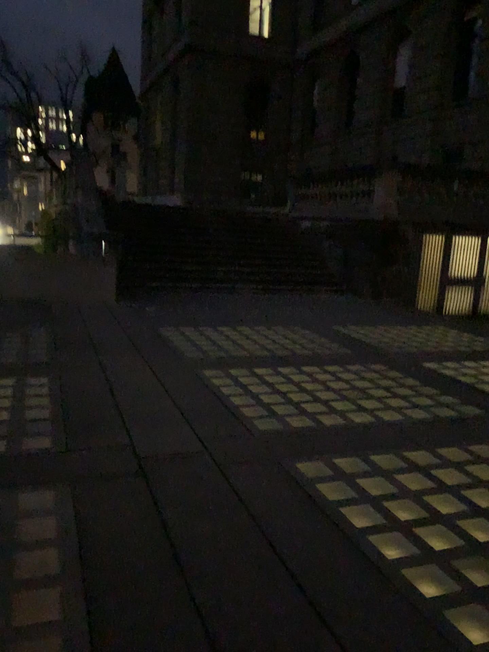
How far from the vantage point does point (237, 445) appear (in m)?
3.54

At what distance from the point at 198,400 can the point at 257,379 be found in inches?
29.5

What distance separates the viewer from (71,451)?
3295 mm

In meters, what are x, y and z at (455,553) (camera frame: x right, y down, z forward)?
(0.98, 1.08, 2.48)

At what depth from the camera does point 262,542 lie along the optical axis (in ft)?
8.11

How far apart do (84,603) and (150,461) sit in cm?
123

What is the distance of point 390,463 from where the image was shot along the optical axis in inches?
134

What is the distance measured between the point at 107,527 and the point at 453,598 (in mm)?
1532

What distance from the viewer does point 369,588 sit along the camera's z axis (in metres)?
2.22

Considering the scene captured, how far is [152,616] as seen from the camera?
198 centimetres

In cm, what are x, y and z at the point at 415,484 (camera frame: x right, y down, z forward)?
(100, 96, 314)

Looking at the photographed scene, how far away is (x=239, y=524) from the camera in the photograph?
2605mm

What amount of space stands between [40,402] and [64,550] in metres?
1.96

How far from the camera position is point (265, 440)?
365 centimetres

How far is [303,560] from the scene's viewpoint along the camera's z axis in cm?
236

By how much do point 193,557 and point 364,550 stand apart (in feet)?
2.56

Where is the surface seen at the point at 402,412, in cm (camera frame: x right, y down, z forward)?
(127, 75, 432)
